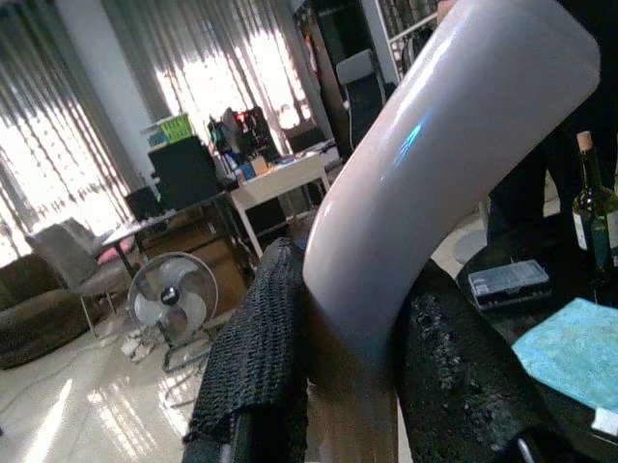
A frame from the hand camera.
Q: What's the distance from my viewpoint to the spot at pixel (511,237), in inches?
A: The spot at pixel (511,237) lies at roughly 39.3 inches from the camera.
Q: Farther one, the bottle @ (592,207) or the pale curved grip @ (434,164)?
A: As for the bottle @ (592,207) and the pale curved grip @ (434,164), the farther away is the bottle.
Q: If I'm looking through this camera, how far away is the spot at pixel (420,330), in inches?
A: The camera depth at the spot at pixel (420,330) is 2.6 inches.
Q: need distance the pale curved grip @ (434,164) to the bottle @ (592,207)
[inches]
A: The straight-line distance between the pale curved grip @ (434,164) and the bottle @ (592,207) is 31.7 inches.
Q: How far back from the lens is the spot at pixel (549,236), in inches?
A: The photo places the spot at pixel (549,236) at a depth of 36.7 inches.
Q: What's the distance to the spot at pixel (433,234) from the camera position, in inches?
A: From the lens, the spot at pixel (433,234) is about 2.7 inches away.
Q: Please compute the straight-line distance between the spot at pixel (433,234) and the spot at pixel (488,89). [inches]
A: A string stretched from the spot at pixel (433,234) to the spot at pixel (488,89) would measure 1.0 inches.
Q: how far away is the spot at pixel (349,239) from the camera in this shot
[inches]
A: In camera coordinates, the spot at pixel (349,239) has a depth of 2.7 inches.
